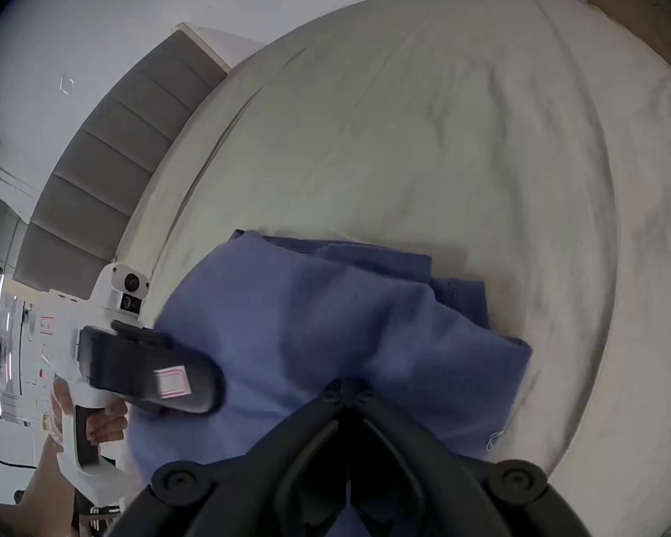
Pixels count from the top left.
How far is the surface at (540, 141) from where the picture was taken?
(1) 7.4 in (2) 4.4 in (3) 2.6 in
2
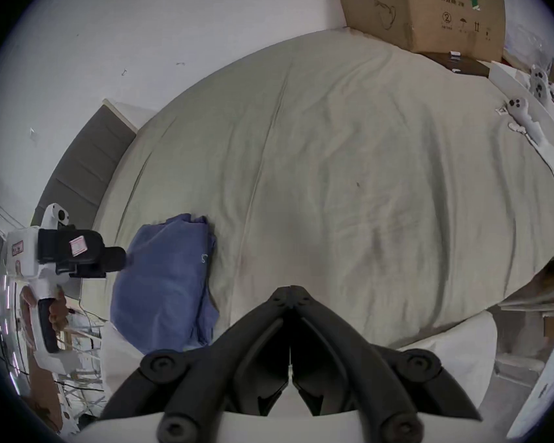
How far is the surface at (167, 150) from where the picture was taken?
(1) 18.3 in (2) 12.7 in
1
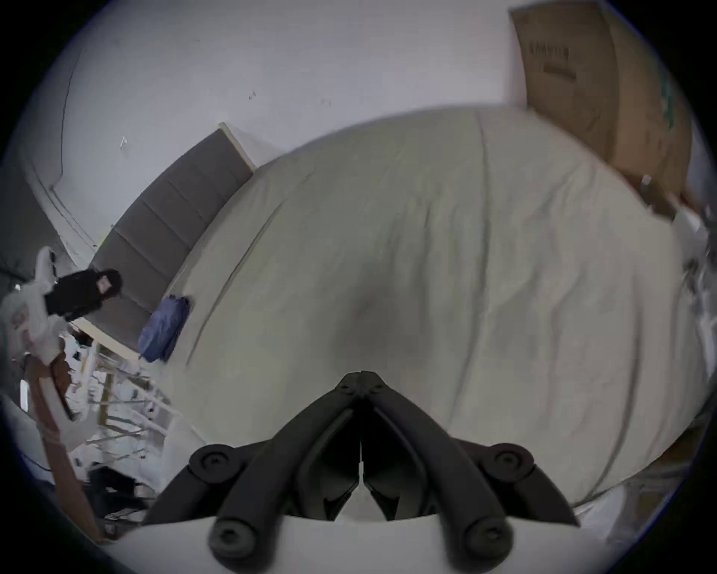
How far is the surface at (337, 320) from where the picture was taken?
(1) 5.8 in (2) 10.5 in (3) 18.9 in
2
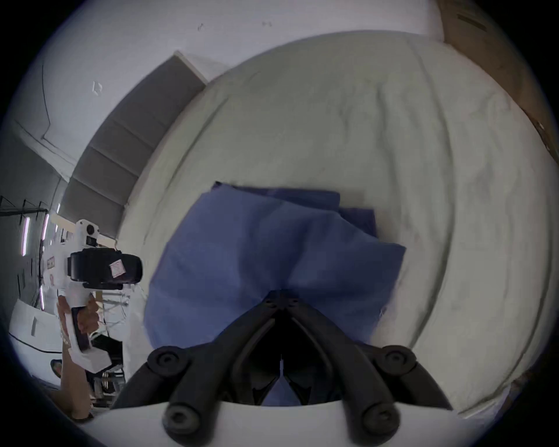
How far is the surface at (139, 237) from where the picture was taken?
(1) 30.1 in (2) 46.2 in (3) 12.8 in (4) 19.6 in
3
